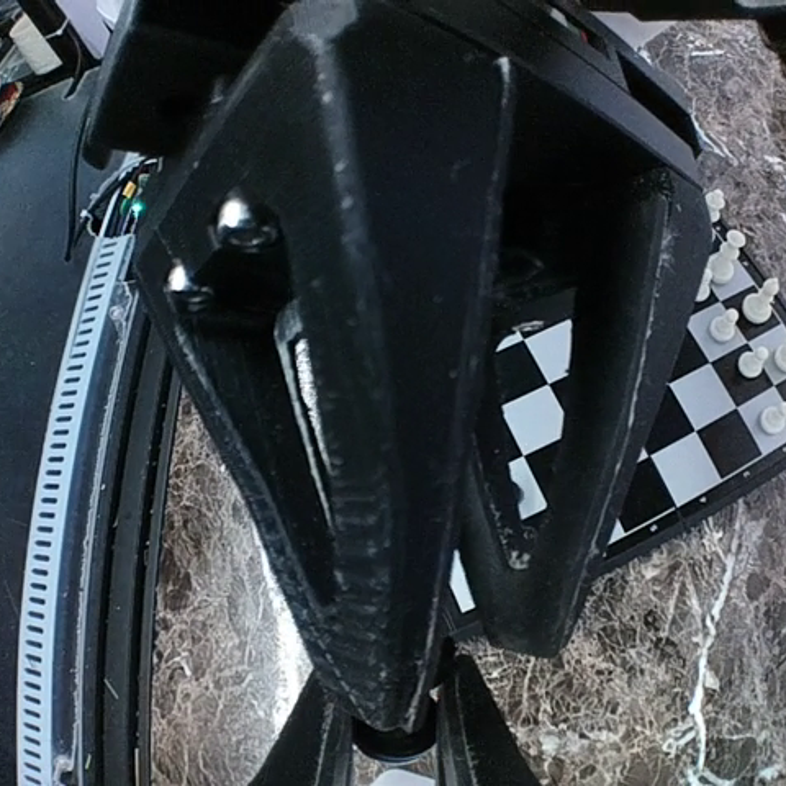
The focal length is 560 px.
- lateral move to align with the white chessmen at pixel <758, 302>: Right: 22 cm
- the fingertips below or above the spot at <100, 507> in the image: Below
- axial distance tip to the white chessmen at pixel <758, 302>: 23 cm
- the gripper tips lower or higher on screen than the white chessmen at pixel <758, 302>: Lower
